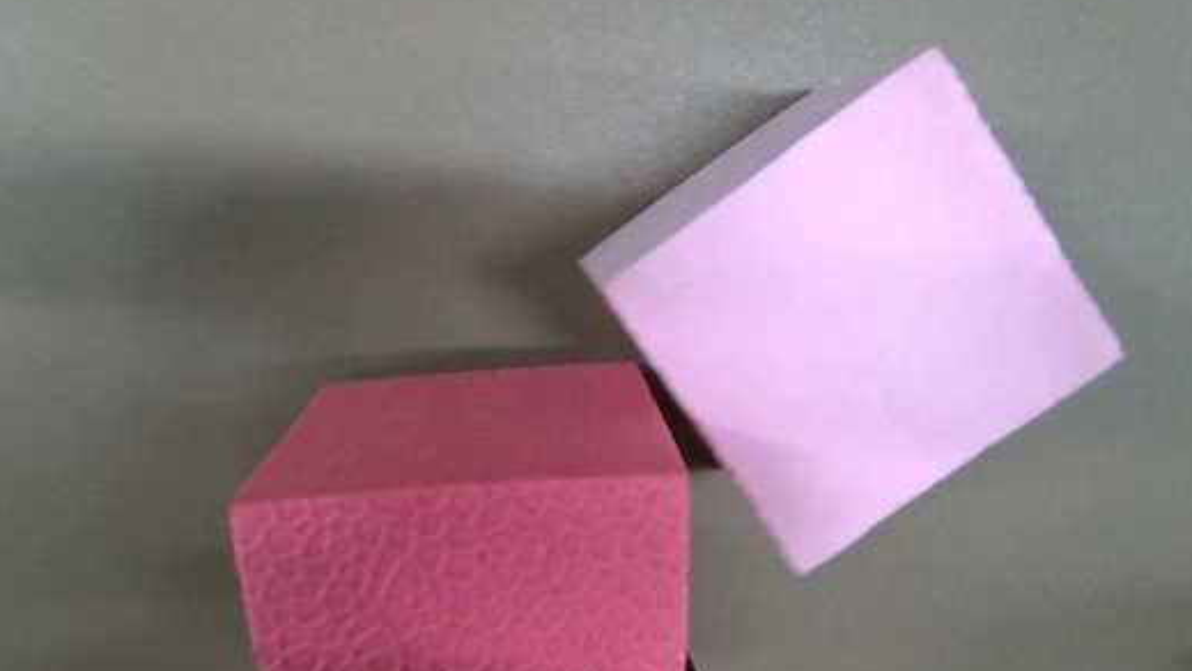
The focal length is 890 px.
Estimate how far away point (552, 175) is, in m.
0.19
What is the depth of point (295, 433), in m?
0.14
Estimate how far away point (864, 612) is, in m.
0.21
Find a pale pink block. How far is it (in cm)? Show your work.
Location: (855, 297)
Opposite edges: (690, 414), (1023, 186)
Apparent size = sqrt((1023 - 690)**2 + (414 - 186)**2) = 404 px
True size ~ 6.2 cm
Depth = focal length * true size / apparent size = 890 * 6.2 / 404 = 13.7 cm
